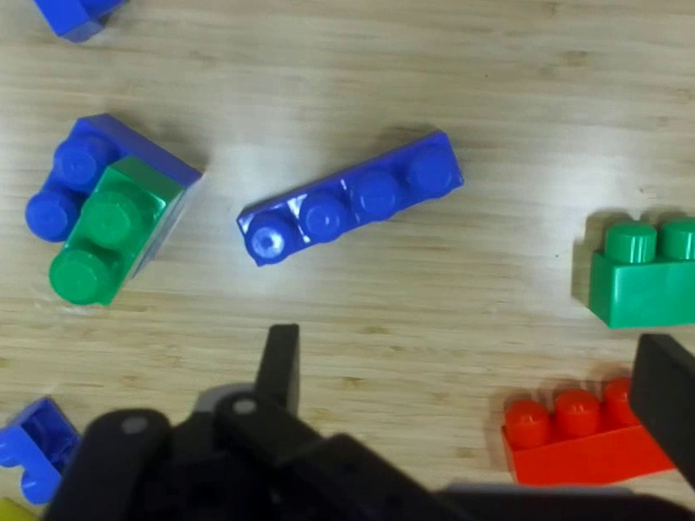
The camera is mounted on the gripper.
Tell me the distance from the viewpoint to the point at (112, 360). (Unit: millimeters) roughly 403 mm
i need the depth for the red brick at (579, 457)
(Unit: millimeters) roughly 401 mm
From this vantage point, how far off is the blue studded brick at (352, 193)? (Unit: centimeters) roughly 34.0 cm
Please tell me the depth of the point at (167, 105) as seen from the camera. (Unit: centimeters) roughly 35.5 cm
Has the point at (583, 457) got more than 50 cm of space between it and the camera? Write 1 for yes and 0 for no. 0
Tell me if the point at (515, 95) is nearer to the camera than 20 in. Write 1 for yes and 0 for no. 1
